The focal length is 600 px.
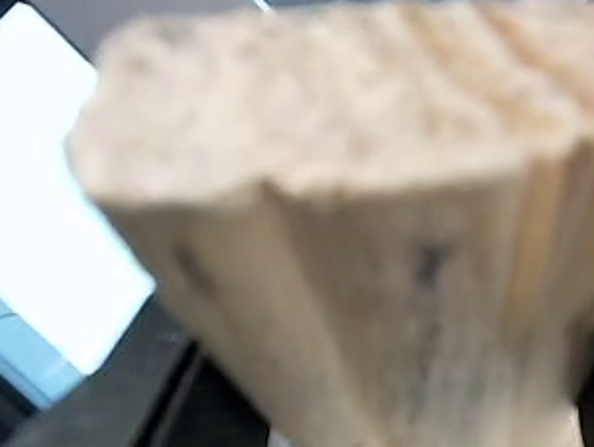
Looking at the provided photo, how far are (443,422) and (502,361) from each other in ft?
0.042

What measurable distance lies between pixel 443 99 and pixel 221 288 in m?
0.029

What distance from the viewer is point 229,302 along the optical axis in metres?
0.062

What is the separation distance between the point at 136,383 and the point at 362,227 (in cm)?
2.9

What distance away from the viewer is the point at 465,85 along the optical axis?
0.058 m

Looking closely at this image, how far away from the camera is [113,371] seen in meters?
0.066

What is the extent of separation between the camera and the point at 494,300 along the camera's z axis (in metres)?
0.058

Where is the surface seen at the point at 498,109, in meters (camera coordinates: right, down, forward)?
(0.019, -0.011, 0.055)

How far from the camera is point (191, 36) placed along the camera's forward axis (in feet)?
0.223

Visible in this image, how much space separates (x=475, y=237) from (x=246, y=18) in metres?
0.035

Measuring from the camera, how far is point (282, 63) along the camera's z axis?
64 millimetres

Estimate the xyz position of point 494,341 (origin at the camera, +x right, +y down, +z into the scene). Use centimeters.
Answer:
(2.1, 1.3, 6.1)

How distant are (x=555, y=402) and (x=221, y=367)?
4.3 centimetres

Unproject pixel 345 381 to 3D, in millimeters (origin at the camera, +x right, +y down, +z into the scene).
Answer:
(5, 18, 66)

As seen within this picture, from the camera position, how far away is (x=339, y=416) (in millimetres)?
72

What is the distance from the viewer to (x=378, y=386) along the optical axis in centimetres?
6.7

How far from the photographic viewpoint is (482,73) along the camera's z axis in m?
0.059

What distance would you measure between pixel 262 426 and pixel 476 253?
4.1 centimetres
